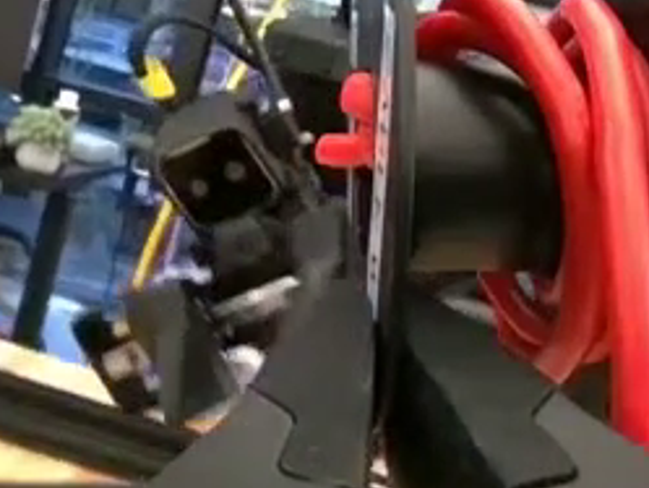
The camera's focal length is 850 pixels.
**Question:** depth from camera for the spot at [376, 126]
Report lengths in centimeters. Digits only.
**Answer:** 11.5

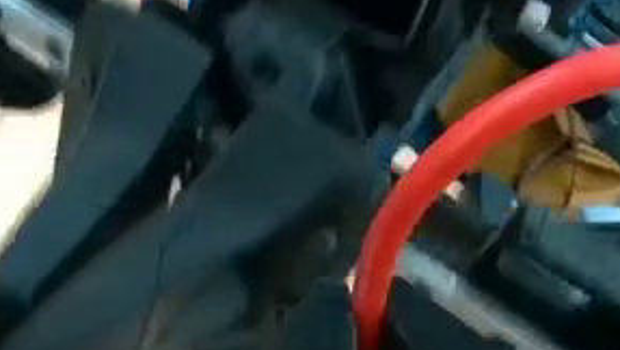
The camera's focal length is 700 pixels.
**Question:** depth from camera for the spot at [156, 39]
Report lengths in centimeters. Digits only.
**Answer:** 14.1

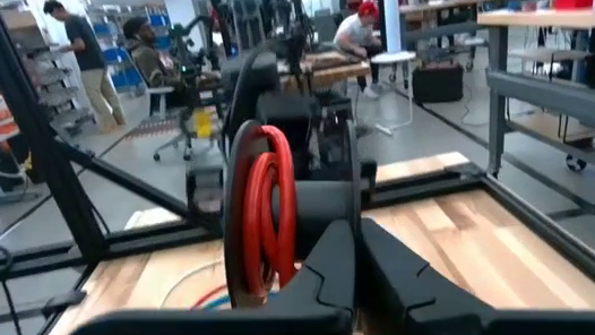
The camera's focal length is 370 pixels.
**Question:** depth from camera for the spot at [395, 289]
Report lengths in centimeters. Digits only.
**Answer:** 6.5

